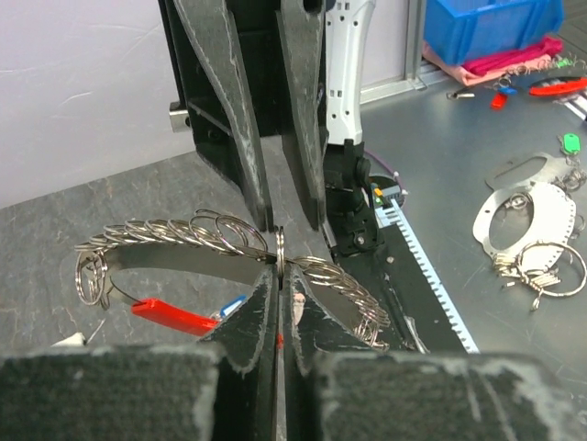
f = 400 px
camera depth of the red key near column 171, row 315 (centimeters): 19.4
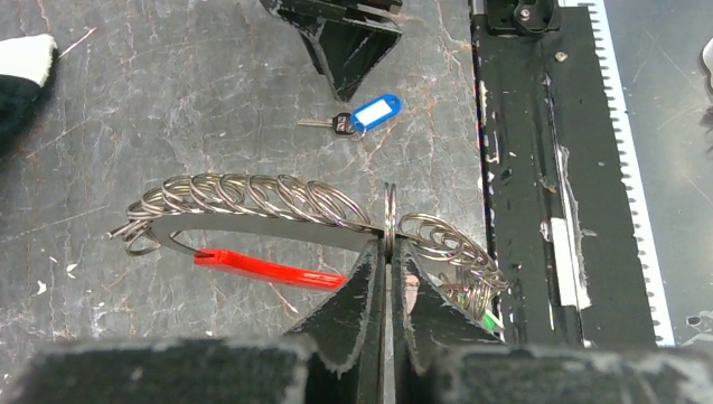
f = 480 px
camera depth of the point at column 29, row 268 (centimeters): 40.4
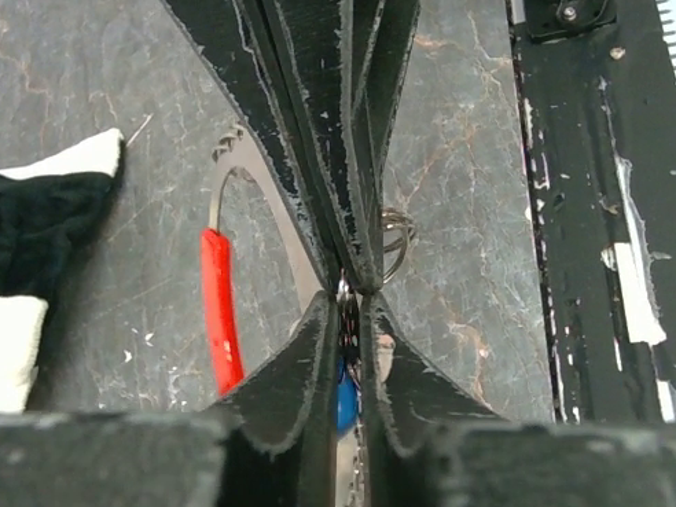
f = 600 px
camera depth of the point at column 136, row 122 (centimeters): 62.7
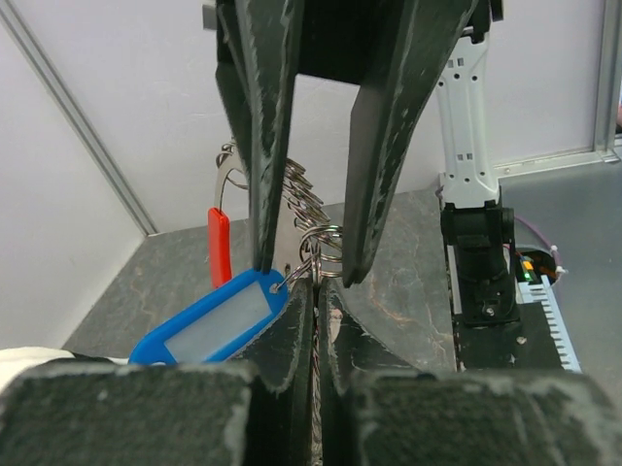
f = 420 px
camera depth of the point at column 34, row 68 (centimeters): 84.7
